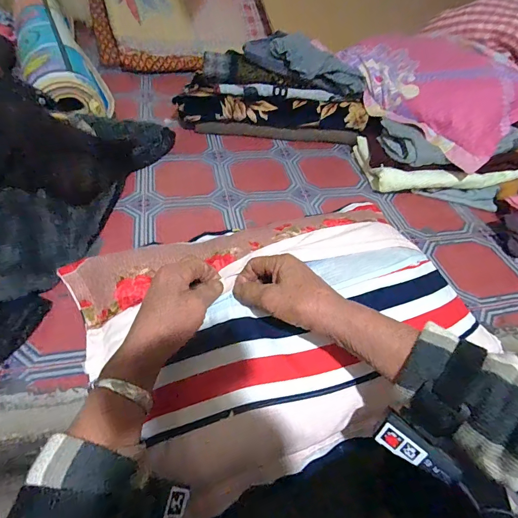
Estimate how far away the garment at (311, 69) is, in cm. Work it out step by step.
Edges: (243, 45), (365, 89)
True span ≈ 28.8 cm
Apparent span = √((365 - 243)² + (89 - 45)²) = 130 px
Focal length ≈ 360 px
Distance = focal length × true span / apparent span = 360 × 28.8 / 130 = 79.8 cm
